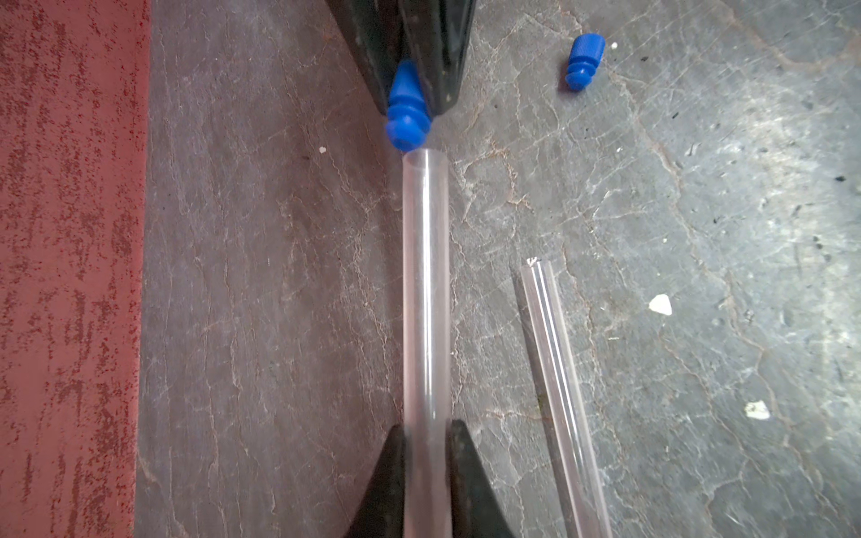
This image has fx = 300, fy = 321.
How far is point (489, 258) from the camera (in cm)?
17.4
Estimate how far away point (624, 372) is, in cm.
14.1
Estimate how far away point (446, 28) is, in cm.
7.9
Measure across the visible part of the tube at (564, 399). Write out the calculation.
True size ≈ 1.5 cm
Opposite edges: (549, 403), (581, 395)
Size in the image = sqrt((581 - 549)^2 + (403 - 395)^2) = 33 px
